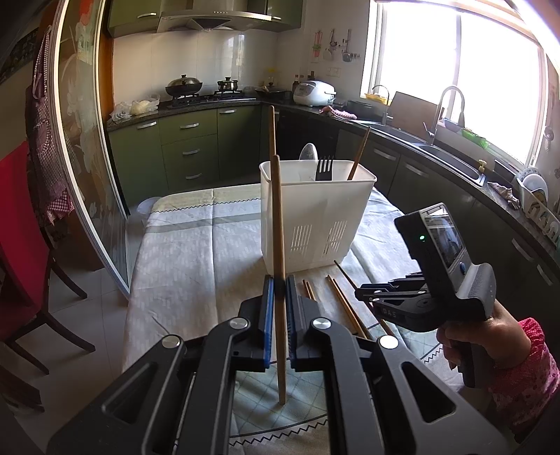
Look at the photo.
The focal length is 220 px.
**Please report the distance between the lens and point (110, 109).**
1.21m

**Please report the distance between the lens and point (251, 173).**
2.03m

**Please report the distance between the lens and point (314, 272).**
0.33m

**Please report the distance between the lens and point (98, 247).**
0.67m

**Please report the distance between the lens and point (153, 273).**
0.30m

